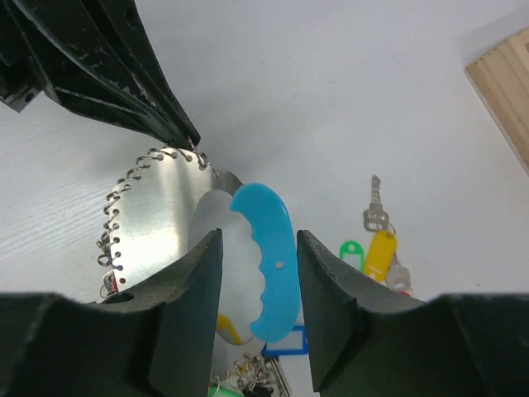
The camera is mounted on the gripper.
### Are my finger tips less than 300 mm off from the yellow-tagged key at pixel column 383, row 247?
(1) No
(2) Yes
(2) Yes

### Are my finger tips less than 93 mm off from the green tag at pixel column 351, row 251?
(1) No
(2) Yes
(1) No

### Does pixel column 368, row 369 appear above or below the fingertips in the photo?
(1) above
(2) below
(2) below

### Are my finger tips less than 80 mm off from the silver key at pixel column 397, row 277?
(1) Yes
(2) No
(2) No

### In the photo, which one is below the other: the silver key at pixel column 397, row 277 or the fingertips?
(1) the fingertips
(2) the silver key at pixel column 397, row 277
(2) the silver key at pixel column 397, row 277

